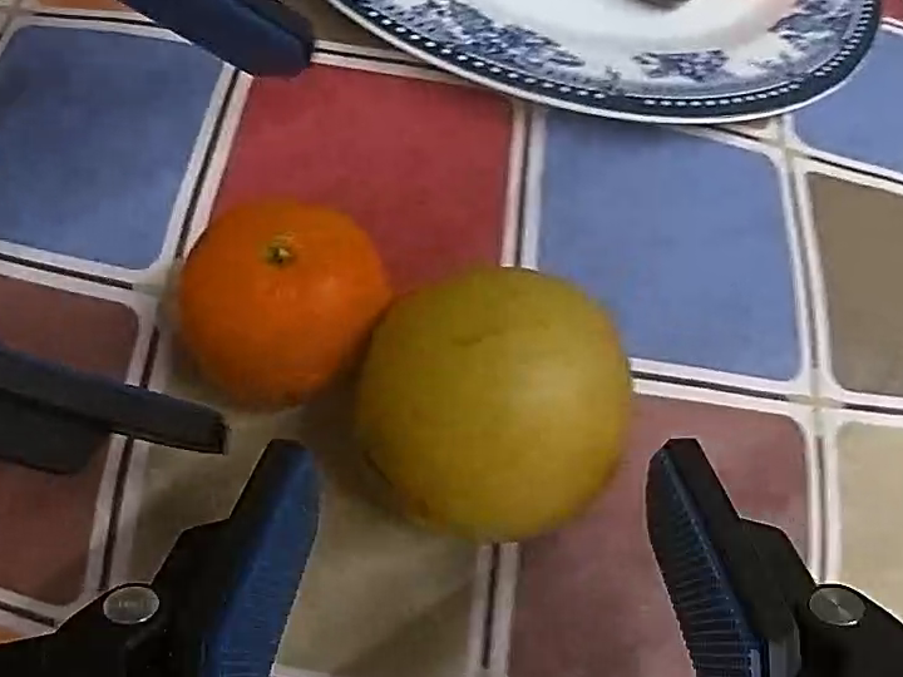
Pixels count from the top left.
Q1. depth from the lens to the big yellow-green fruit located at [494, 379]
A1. 12 cm

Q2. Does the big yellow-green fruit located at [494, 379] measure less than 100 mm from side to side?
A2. yes

